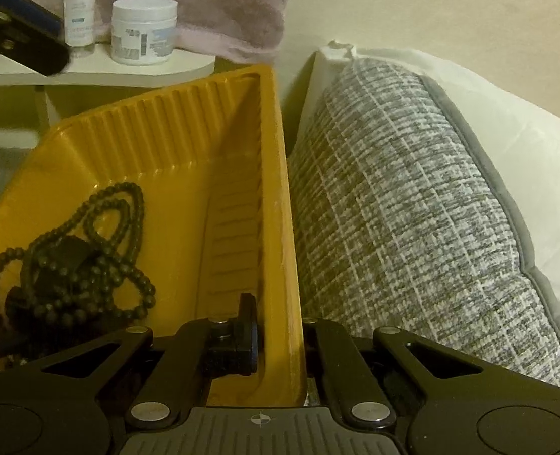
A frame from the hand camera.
The 3D distance between the spot at (66,261) and the yellow tray @ (180,126) comes to 14.3 centimeters.
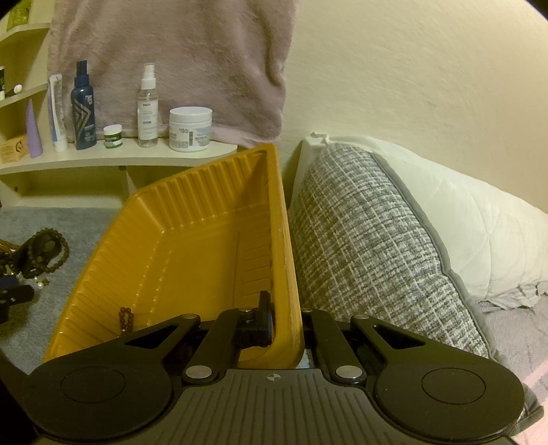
The 3D distance between the grey woven cushion @ (370,246) and the spot at (192,196) comes to 20.2 centimeters.
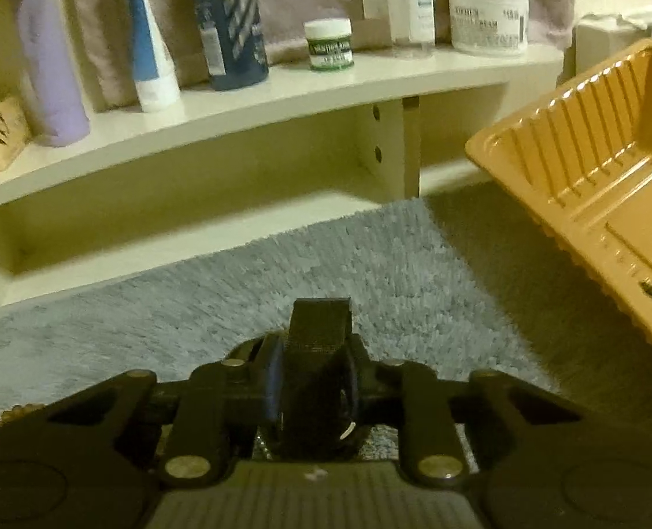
The 3D distance between the shelf @ (233,103) and the spot at (370,181) comes to 14.1 centimeters.
